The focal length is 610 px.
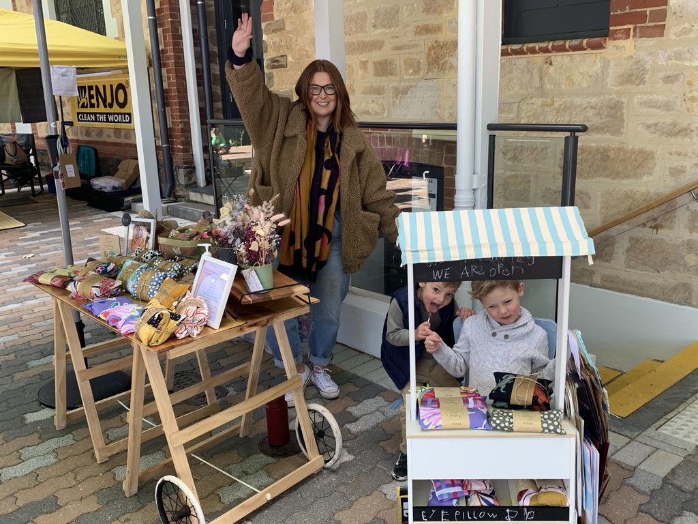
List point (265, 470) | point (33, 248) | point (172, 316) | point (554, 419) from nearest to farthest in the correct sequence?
point (554, 419), point (172, 316), point (265, 470), point (33, 248)

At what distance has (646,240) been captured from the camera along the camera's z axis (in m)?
4.39

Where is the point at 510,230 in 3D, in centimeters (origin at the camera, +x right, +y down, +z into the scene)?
(51, -10, 191)

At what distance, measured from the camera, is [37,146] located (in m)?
13.7

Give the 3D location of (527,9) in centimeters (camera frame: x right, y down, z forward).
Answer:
(140, -198, 477)

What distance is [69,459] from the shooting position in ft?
10.1

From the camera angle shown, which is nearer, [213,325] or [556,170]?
[213,325]

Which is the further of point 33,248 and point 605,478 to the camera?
point 33,248

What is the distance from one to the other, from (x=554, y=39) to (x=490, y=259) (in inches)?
131

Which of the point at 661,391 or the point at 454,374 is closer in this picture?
the point at 454,374

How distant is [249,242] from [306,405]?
2.79 feet

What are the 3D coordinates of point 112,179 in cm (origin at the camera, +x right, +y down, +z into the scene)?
(-387, -134, 993)

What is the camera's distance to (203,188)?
8.78 m

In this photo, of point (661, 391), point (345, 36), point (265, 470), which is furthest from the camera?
point (345, 36)

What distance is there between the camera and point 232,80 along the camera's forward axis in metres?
3.02

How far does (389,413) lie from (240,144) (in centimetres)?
239

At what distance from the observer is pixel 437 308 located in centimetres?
262

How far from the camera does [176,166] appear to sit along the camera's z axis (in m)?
8.98

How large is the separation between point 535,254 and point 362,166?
157 centimetres

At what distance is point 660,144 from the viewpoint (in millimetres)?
4164

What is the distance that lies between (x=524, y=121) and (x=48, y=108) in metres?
3.48

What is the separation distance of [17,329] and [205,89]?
15.0ft

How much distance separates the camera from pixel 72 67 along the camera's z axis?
444 centimetres
